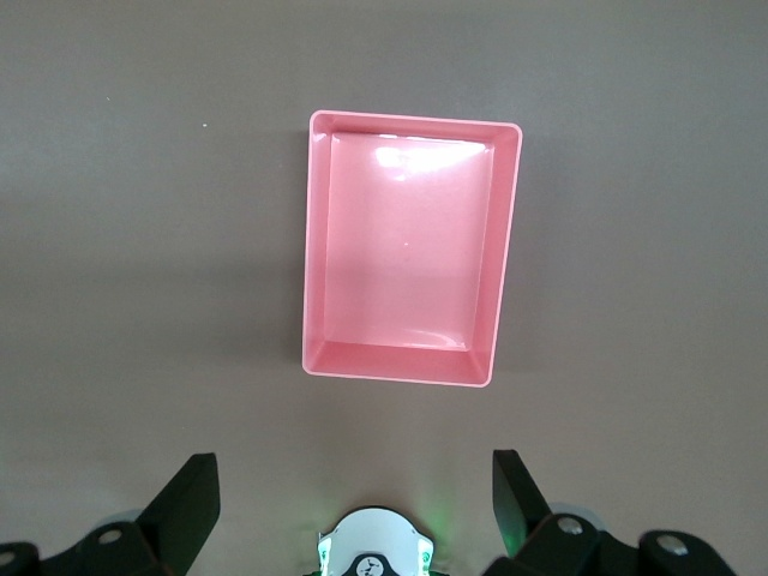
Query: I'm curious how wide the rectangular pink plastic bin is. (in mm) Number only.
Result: 252
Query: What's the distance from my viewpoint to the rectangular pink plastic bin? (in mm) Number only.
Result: 638
